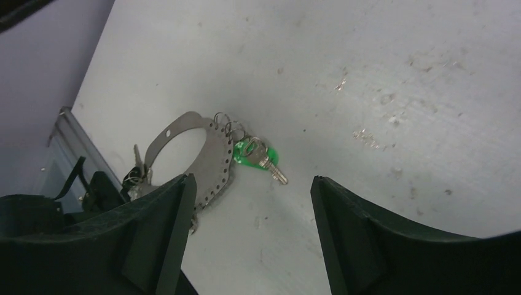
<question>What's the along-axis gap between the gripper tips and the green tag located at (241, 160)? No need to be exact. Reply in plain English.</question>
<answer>In the pointing direction, the distance still to close between the jaws and the green tag located at (241, 160) is 77 mm.</answer>
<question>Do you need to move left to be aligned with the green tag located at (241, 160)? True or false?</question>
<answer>True.</answer>
